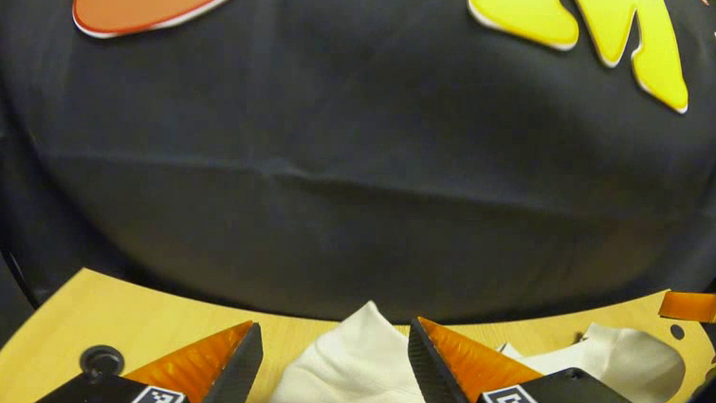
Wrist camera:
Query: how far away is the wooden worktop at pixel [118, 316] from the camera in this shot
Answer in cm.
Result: Roughly 21.7 cm.
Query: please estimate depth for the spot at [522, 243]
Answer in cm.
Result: The spot at [522, 243] sits about 26.6 cm away.
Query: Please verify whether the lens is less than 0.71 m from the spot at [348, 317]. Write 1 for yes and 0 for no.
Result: 1
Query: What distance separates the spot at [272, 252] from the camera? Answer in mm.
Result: Close to 265 mm.
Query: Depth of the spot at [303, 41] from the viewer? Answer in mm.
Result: 193 mm from the camera.
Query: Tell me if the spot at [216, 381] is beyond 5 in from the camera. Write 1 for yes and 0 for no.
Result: 0
